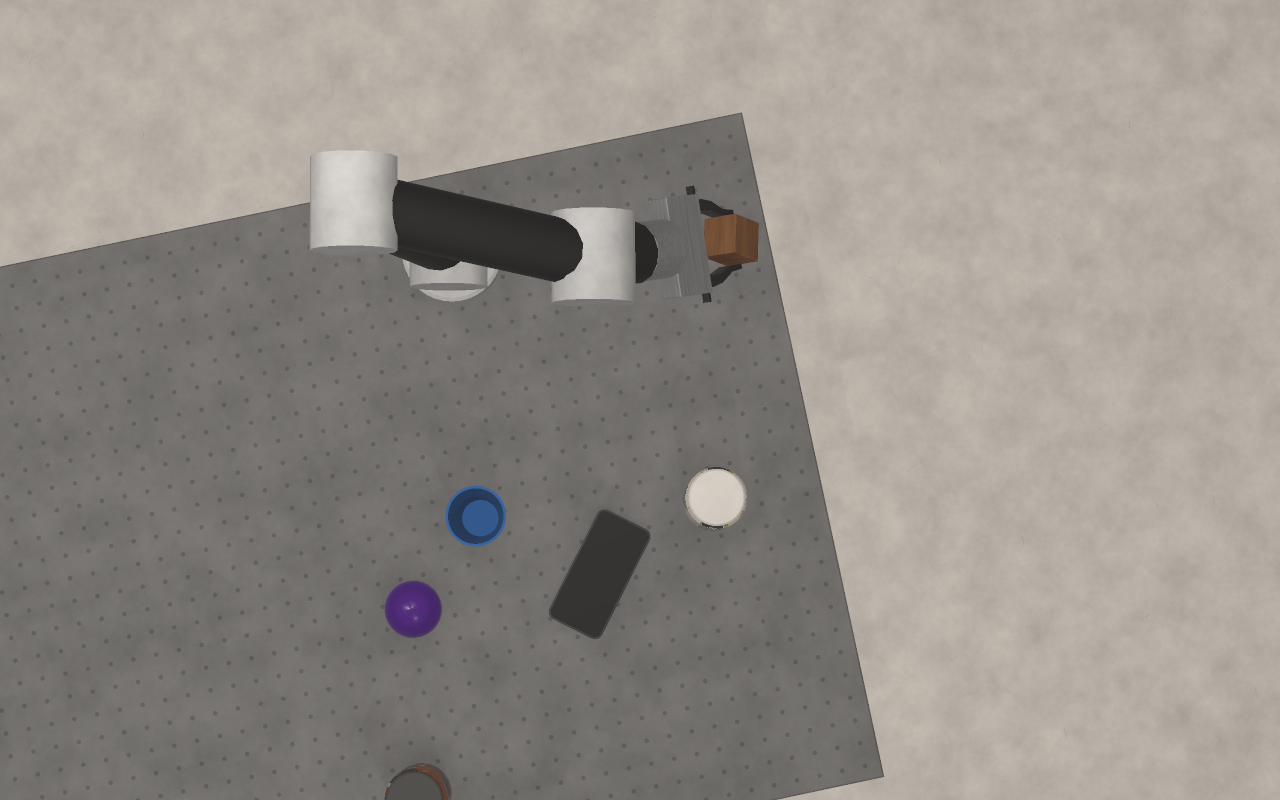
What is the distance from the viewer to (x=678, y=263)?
3164 millimetres

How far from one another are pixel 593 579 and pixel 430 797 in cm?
32.4

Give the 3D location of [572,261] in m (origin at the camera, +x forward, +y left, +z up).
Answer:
(3.044, 0.070, 0.145)

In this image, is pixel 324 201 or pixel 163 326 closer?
pixel 324 201

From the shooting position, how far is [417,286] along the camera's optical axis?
332.0cm

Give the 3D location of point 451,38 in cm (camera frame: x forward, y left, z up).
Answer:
(417.0, 27.0, 51.7)

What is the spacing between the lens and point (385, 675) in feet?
11.135

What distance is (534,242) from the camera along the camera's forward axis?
3.021m

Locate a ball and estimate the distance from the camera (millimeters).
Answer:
(413, 609), 3332 millimeters

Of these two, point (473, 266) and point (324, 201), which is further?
point (473, 266)

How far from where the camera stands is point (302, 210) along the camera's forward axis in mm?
3428

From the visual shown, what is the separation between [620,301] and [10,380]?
79.7cm

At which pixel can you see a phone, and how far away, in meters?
(599, 574), 3.394 meters

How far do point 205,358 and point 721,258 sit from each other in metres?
0.625

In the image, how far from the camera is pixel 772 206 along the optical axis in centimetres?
415.6

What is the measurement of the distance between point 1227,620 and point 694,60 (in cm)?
109.7

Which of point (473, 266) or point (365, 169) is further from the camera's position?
point (473, 266)

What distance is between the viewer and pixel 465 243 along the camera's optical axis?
2.991 metres

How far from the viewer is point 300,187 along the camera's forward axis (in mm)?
4155
